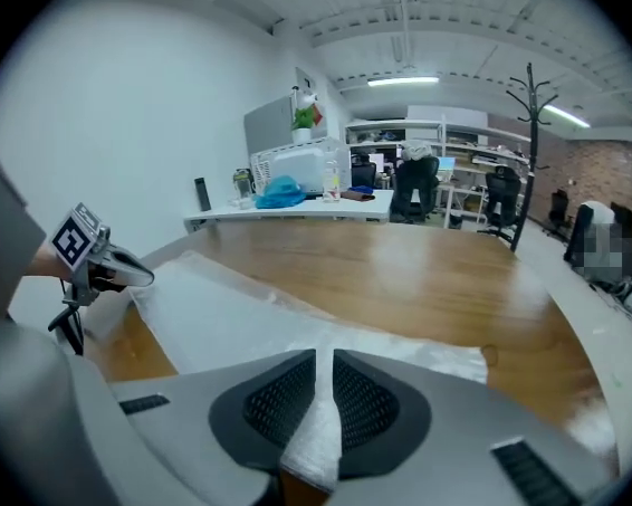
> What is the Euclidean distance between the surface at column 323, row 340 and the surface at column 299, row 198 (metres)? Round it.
About 0.61 metres
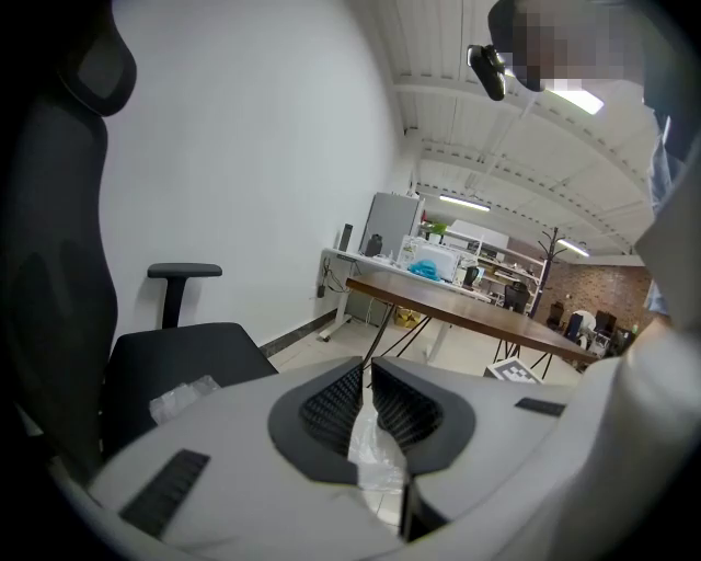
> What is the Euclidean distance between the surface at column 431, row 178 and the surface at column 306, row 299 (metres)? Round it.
About 3.70 metres
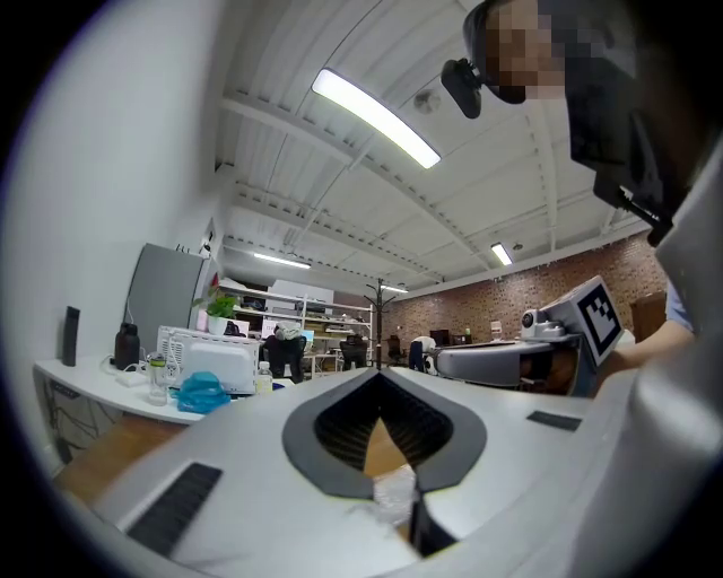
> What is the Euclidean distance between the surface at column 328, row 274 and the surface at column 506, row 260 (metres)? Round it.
About 4.00 metres
